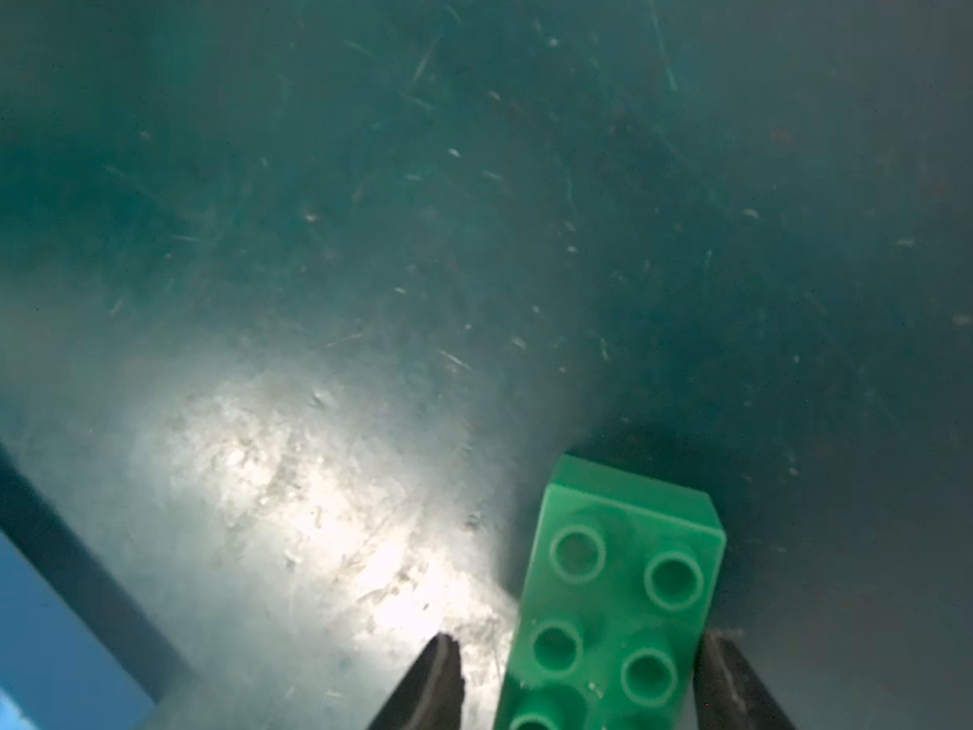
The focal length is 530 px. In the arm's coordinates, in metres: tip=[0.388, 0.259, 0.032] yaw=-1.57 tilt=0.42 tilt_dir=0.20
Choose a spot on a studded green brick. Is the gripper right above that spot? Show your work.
Studded green brick: at (631, 558)
Spot straight below the gripper: (559, 671)
Error right in the picture ≈ 0.012 m
Error up in the picture ≈ 0.021 m
Picture right, in the arm's axes = (cos(yaw), sin(yaw)) = (cos(-1.57), sin(-1.57)) = (0.001, -1.000)
Picture up, in the arm's axes = (-sin(yaw), cos(yaw)) = (1.000, 0.001)
Move = error right × picture right + error up × picture up = 0.012 × (0.001, -1.000) + 0.021 × (1.000, 0.001) = (0.021, -0.012) m
New position = tip + move = (0.388, 0.259) + (0.021, -0.012) = (0.409, 0.247) m
Length of the move = √(0.021² + (-0.012)²) = 0.024 m
Lined up (within 0.02 m)? 0.024 ≥ 0.02, so no
